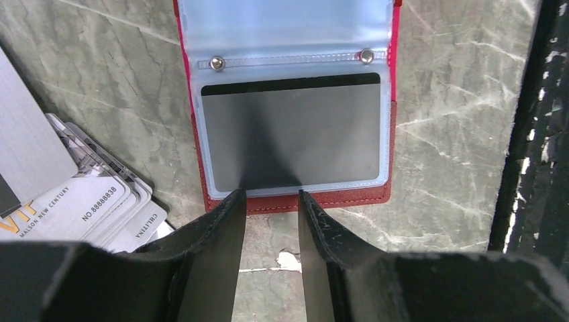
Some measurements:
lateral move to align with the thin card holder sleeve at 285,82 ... Right 0.7 cm.
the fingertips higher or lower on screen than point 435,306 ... Higher.
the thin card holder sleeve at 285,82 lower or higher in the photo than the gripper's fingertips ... Higher.
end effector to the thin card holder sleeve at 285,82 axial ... 3.6 cm.
